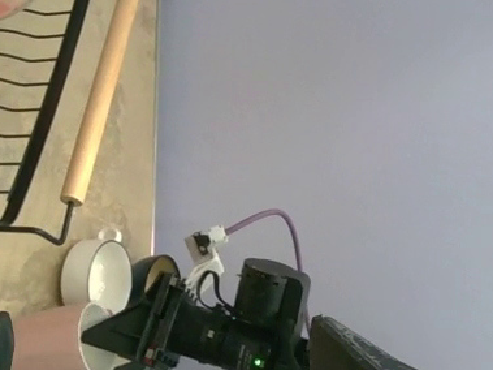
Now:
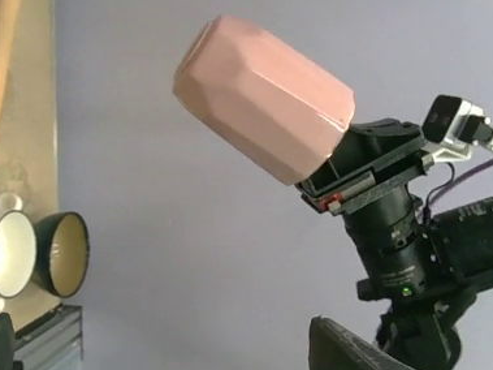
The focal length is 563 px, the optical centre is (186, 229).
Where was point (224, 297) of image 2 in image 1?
hidden
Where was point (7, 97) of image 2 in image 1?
[114, 147]
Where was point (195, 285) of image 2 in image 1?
hidden
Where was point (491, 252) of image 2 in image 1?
moved
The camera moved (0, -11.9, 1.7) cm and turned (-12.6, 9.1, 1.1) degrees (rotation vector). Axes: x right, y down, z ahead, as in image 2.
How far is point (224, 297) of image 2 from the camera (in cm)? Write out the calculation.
Match in image 1: hidden, so can't triangulate
Estimated depth ≈ 90.0 cm
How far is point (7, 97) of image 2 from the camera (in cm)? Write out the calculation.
Match in image 1: (114, 147)
Lens distortion: small
Corrected for the turn = (114, 147) rotated by (12.6, -9.1, -1.1) degrees = (10, 11)
Disparity in y = 11 − 97 = -86 px
Pixels from centre = 11 − 229 = -218 px
Depth = (focal length × move down − pixels from centre × move ahead) ÷ disparity = (563 × (-11.9) − (-218) × 1.7) ÷ (-86) = (-6699.7 − (-370.6)) ÷ (-86) = -6329.1 ÷ (-86) = 73.6 cm
